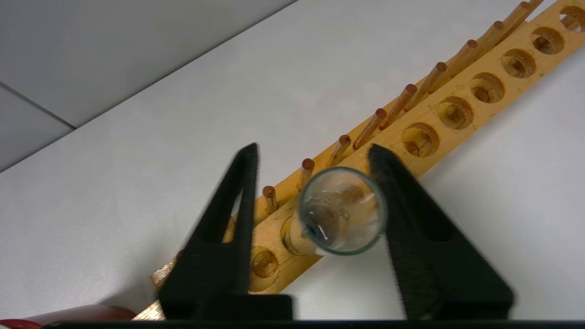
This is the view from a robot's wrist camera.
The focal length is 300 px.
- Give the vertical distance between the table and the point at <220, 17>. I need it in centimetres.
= 3.0
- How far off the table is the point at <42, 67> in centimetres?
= 6.8
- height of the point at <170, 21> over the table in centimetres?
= 5.2
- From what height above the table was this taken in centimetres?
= 24.7
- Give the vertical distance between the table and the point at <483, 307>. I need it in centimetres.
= 17.9
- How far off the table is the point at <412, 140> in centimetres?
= 8.0
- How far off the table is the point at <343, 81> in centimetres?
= 0.0
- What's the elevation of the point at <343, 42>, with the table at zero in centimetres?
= 0.0
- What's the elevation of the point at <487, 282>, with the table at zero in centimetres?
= 17.7
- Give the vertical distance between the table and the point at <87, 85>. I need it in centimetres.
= 3.4
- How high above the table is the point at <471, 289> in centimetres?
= 17.8
